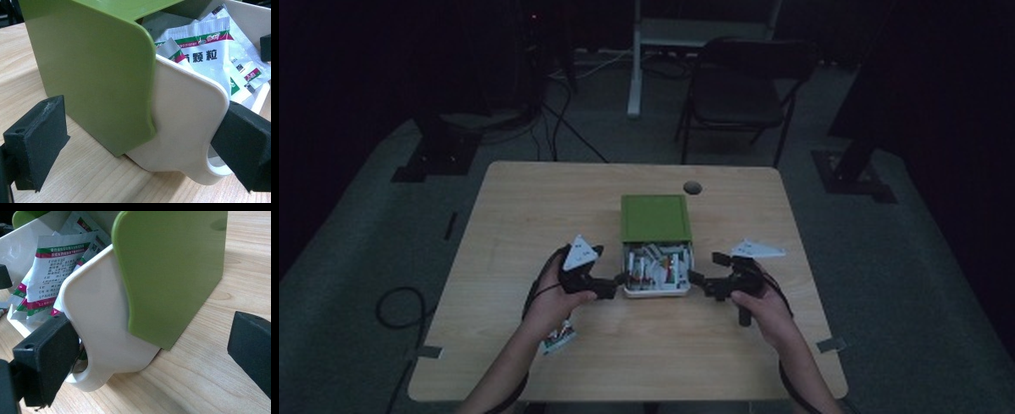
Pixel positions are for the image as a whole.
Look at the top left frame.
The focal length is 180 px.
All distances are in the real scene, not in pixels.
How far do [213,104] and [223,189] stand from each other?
129 millimetres

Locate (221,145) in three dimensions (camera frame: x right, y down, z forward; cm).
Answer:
(3.7, 1.9, 8.2)

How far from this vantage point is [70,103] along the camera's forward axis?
0.18 meters

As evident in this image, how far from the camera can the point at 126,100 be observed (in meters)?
0.12

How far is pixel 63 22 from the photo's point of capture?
11.9cm

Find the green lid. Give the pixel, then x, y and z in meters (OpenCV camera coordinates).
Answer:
(95, 68), at (-0.027, -0.022, 0.122)

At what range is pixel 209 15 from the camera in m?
0.18

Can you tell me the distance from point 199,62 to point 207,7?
0.198 feet

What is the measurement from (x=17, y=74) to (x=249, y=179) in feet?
0.92

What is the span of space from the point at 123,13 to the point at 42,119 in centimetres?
6.4

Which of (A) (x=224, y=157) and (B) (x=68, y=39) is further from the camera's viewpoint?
(B) (x=68, y=39)

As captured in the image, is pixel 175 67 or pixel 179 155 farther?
pixel 179 155

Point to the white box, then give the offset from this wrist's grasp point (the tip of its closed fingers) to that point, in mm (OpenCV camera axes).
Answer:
(189, 123), offset (26, 3, -25)

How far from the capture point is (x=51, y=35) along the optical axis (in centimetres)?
13.7

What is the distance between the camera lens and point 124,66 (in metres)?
0.10

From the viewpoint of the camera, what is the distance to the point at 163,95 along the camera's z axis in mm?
89

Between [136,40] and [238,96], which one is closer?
[136,40]

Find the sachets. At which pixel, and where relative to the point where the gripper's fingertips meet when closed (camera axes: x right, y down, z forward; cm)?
[212, 47], offset (6.4, -5.3, 4.6)

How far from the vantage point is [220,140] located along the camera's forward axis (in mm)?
83

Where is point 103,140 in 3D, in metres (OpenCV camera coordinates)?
(-0.031, 0.038, 0.174)
